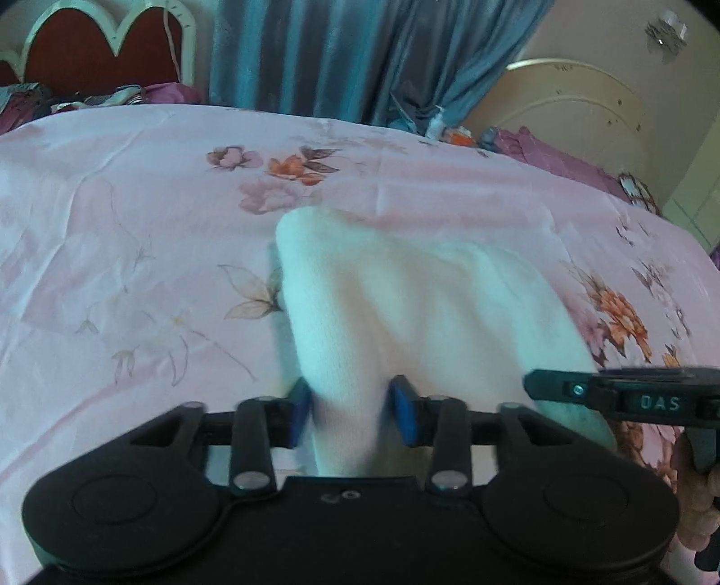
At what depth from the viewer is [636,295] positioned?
325mm

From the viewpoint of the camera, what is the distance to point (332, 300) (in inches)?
6.78

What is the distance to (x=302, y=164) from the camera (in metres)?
0.302

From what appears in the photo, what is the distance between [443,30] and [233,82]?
93.3 cm

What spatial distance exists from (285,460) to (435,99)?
5.256 feet

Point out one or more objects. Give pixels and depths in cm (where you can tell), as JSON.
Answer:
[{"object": "red heart-shaped headboard", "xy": [103, 58]}, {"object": "cream knitted garment", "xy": [427, 306], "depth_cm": 19.6}, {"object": "pink flowered bedsheet", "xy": [134, 224], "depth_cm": 21.8}, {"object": "cream headboard", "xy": [575, 103], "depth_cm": 125.4}]

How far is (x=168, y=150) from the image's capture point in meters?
0.277

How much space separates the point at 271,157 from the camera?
0.299 metres

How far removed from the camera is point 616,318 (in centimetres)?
28.2

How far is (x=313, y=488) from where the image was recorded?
0.196 ft

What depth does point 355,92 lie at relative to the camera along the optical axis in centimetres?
123.1

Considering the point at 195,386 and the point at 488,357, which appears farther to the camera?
the point at 488,357

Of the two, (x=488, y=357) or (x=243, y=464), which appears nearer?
(x=243, y=464)

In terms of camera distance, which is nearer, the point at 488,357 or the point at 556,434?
the point at 556,434

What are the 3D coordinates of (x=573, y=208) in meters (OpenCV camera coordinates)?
(0.339, -0.150, 0.417)

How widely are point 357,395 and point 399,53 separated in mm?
1458

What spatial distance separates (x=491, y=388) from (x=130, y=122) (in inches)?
18.82

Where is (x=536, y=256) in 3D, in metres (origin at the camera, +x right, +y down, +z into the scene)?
(0.193, -0.052, 0.311)
